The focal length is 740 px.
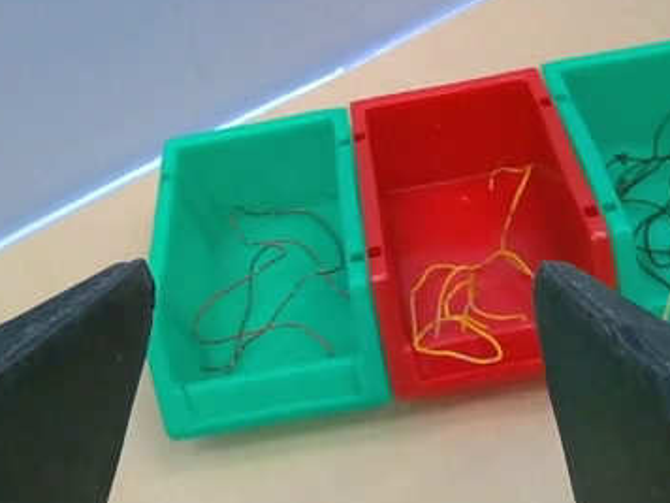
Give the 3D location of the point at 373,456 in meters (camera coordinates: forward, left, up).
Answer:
(0.396, -0.021, -0.107)

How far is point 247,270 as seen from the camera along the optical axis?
49.0 cm

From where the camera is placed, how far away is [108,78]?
53.0cm

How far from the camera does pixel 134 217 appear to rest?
55.2 cm

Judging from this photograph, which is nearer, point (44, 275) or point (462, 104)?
point (462, 104)

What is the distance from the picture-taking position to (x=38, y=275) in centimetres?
53.4

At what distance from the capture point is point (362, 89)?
59.1cm

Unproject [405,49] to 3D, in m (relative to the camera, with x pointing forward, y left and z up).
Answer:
(0.613, -0.060, 0.171)

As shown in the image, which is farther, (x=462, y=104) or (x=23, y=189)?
(x=23, y=189)

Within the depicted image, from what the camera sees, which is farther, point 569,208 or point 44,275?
point 44,275

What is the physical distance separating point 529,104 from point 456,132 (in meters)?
0.051

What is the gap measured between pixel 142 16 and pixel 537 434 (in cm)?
37.6

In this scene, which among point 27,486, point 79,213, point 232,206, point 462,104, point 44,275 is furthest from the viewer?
point 79,213

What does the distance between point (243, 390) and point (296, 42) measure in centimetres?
31.1

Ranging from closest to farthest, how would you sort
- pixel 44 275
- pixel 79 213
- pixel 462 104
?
1. pixel 462 104
2. pixel 44 275
3. pixel 79 213

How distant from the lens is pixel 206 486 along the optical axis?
40.6cm

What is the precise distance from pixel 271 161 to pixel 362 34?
198mm

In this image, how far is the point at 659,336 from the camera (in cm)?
10.0

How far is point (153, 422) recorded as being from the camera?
438 millimetres

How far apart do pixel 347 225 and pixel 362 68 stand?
0.254 meters

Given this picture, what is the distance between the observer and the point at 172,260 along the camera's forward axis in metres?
0.420

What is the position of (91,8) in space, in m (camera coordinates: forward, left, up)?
(0.491, 0.164, 0.164)

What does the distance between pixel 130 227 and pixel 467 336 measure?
0.928ft
